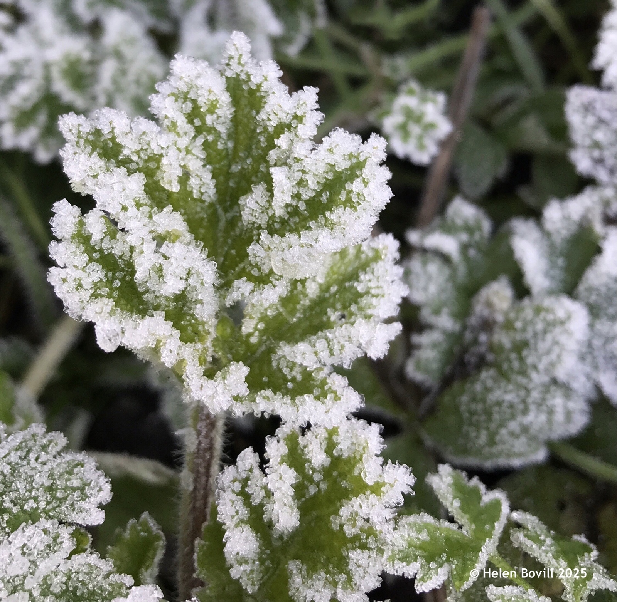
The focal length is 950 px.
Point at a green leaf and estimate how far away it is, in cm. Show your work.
Position in the image: (515, 382)
Opposite edges: (469, 463), (565, 297)
Apparent span = √((565 - 469)² + (463 - 297)²) = 192 px
Actual span ≈ 2.7 cm
Distance = focal length × actual span / apparent span = 950 × 2.7 / 192 = 13.4 cm
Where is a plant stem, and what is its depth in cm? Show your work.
Position in the image: (456, 116)
Opposite edges: (422, 227), (486, 9)
Apparent span = √((486 - 422)² + (227 - 9)²) = 227 px
Actual span ≈ 3.7 cm
Distance = focal length × actual span / apparent span = 950 × 3.7 / 227 = 15.5 cm
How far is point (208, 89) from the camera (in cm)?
10.4
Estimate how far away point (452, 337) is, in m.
0.143
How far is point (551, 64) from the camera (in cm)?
17.6
